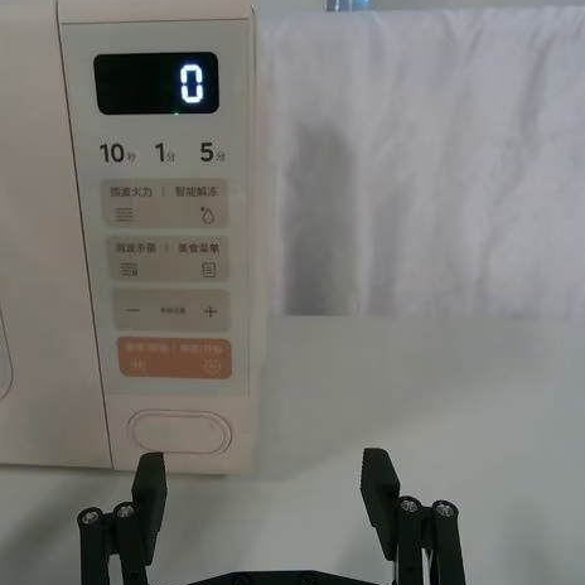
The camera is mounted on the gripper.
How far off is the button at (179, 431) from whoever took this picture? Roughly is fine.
The estimated depth of the button at (179, 431) from the camera is 275 millimetres.
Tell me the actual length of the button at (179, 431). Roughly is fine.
The physical length of the button at (179, 431) comes to roughly 58 millimetres.
